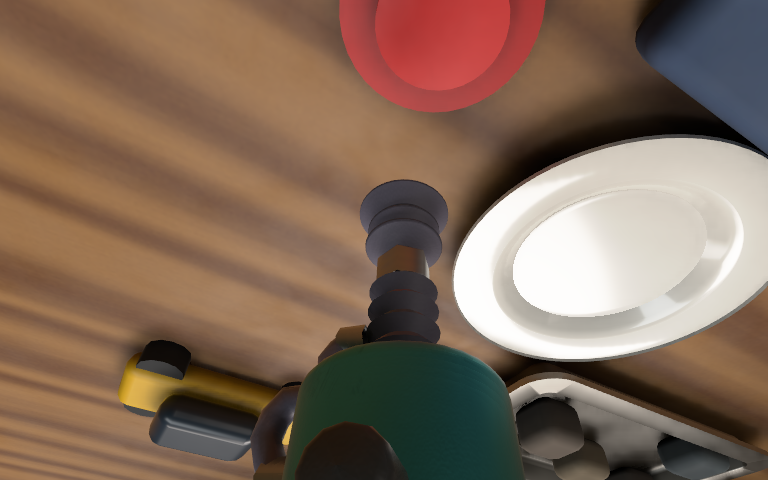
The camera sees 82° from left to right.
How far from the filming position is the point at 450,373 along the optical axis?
68 mm

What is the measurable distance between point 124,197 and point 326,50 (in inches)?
4.49

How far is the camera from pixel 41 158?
180mm

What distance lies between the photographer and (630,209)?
7.10 inches

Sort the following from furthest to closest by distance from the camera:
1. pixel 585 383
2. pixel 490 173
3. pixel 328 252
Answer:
pixel 585 383, pixel 328 252, pixel 490 173

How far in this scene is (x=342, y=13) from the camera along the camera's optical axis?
0.428ft

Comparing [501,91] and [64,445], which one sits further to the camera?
[64,445]

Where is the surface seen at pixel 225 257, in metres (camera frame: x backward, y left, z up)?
(-0.216, 0.078, -0.009)

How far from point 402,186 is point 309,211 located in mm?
87

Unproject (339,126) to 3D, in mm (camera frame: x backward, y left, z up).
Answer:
(-165, 17, 43)

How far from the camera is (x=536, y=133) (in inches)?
6.45

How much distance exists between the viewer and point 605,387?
28.0 centimetres

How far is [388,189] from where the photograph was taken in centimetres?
11.6

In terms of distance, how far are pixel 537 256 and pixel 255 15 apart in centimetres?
14.9

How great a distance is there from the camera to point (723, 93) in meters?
0.13

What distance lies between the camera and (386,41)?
0.13 m

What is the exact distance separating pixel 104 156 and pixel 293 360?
0.16 metres

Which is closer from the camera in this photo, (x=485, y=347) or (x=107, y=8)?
(x=107, y=8)

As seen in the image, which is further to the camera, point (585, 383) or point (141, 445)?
point (141, 445)

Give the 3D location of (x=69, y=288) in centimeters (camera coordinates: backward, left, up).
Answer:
(-23.7, 16.9, -2.6)

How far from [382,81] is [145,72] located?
8.3 centimetres

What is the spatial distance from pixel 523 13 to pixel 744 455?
0.35m

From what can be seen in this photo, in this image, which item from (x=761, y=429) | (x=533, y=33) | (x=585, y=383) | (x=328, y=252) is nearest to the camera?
(x=533, y=33)
